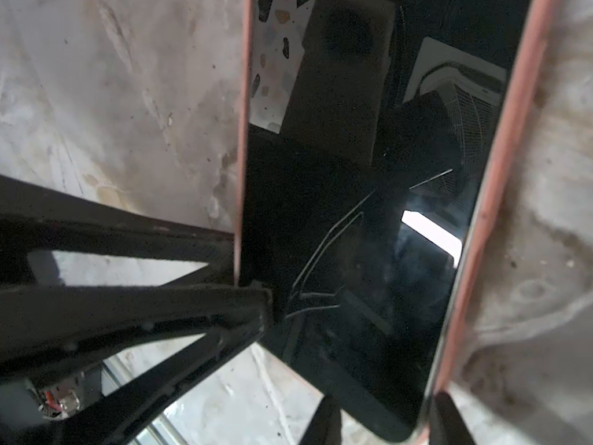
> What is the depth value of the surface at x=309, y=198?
About 105mm.
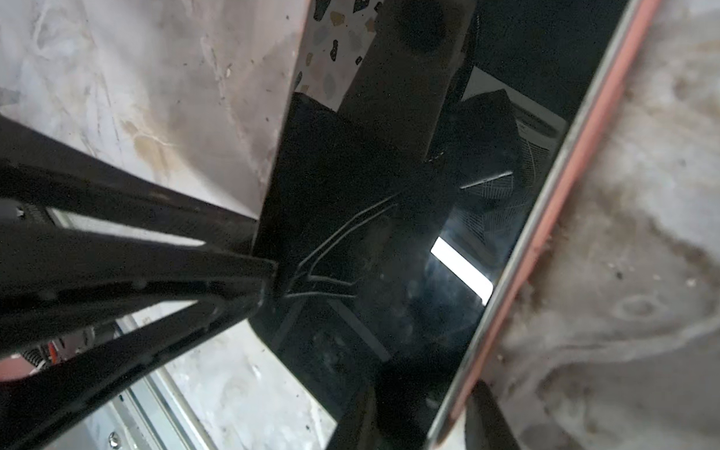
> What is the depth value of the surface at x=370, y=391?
About 93mm.
